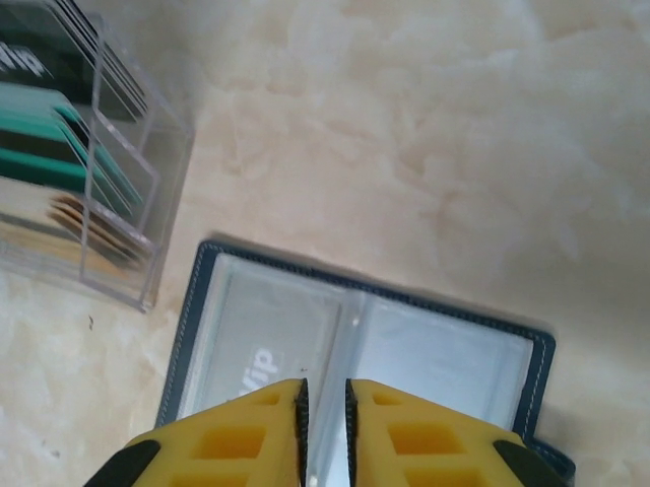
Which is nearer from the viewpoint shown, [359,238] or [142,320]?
[359,238]

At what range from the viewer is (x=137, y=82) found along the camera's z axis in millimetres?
169

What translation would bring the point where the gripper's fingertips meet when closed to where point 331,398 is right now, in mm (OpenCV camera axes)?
(2, 28, 74)

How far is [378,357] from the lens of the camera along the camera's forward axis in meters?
0.164

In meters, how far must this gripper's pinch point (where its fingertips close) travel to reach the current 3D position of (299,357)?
0.079

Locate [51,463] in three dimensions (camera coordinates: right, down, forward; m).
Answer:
(-0.146, 0.115, 0.211)

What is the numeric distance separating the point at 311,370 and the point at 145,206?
0.107 m

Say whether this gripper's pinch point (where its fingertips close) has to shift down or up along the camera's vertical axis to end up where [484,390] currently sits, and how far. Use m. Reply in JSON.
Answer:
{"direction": "down", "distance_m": 0.019}

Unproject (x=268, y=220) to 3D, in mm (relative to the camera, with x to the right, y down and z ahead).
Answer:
(-27, -13, 189)

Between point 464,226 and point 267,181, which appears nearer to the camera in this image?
point 464,226

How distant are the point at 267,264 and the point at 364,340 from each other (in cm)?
5.4

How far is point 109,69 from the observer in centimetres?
15.1

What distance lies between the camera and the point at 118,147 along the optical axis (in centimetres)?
16.6

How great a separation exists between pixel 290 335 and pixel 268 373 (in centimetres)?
2.0

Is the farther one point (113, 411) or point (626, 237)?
point (113, 411)

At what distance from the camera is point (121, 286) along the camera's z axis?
0.205m

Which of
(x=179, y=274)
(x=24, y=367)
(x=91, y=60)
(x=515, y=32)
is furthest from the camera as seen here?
(x=24, y=367)

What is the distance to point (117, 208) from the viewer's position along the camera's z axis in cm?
17.1

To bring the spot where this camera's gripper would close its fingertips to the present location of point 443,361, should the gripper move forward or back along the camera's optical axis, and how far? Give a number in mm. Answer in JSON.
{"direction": "forward", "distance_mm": 64}

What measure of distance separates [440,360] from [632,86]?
0.131m

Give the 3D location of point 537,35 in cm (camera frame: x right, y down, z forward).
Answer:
(8.9, -8.9, 16.5)

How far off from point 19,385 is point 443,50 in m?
0.279

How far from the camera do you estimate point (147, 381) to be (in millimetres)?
200

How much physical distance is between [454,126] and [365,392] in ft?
0.427

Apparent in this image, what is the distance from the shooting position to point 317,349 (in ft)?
0.556

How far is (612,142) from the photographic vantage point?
0.155m

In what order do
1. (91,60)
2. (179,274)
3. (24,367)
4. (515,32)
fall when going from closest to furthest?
(91,60) → (515,32) → (179,274) → (24,367)
